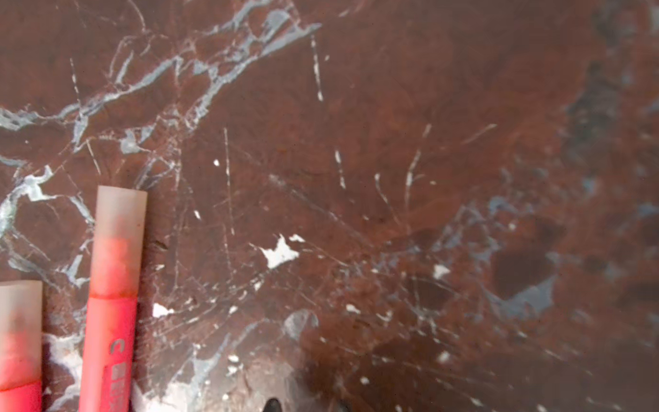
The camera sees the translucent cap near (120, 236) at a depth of 0.11 m.
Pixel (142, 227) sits 0.11 m from the camera.
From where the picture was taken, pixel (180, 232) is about 0.11 m away.
